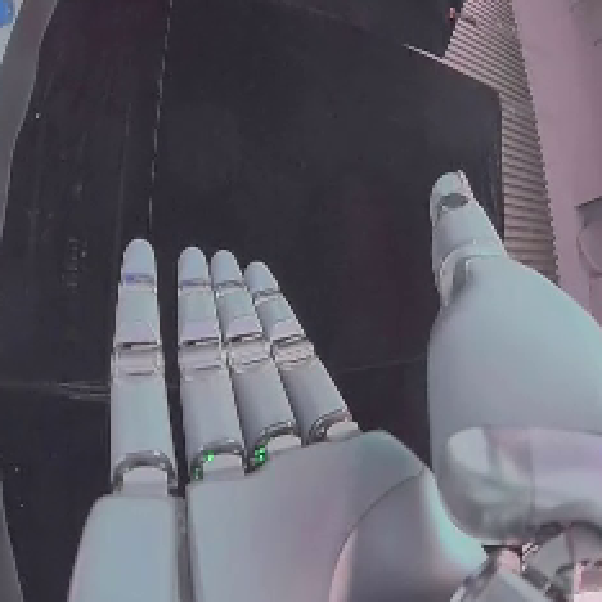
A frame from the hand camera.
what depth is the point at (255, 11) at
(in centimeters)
about 74.6 centimeters
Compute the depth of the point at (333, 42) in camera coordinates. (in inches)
about 32.1 inches
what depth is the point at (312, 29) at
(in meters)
about 0.797 meters
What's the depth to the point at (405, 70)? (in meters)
about 0.896 meters
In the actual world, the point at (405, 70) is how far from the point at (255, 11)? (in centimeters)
about 45.4 centimeters
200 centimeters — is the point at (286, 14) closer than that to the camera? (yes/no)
yes
